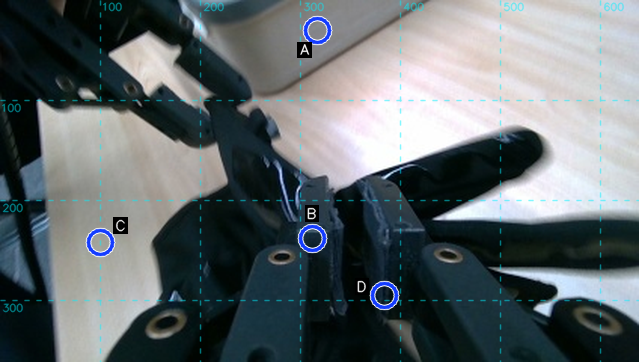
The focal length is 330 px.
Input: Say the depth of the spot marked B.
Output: Approximately 7.4 centimetres
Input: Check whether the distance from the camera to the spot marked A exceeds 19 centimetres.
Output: Yes
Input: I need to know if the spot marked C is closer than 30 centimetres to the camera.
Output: Yes
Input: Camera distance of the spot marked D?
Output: Approximately 7.7 centimetres
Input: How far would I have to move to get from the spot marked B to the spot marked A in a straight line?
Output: Approximately 24.8 centimetres
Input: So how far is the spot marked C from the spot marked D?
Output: Approximately 24.1 centimetres
